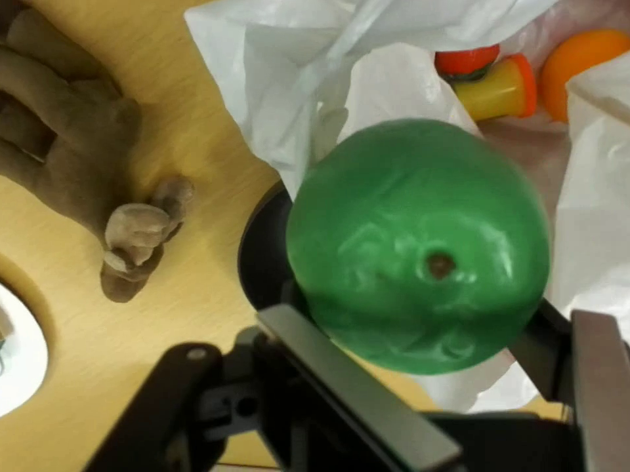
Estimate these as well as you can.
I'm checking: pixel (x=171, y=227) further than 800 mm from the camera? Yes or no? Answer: No
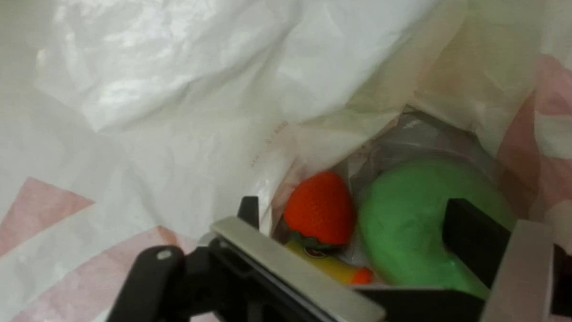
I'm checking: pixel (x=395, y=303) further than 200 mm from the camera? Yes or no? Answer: No
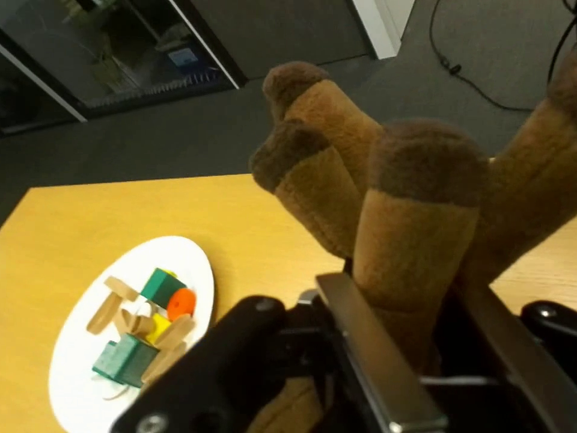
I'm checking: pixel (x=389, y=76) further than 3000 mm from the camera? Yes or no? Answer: No
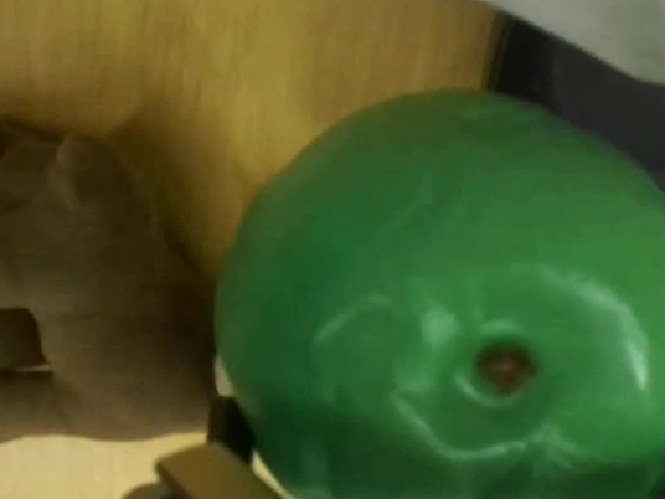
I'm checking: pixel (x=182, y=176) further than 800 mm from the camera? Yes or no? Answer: No
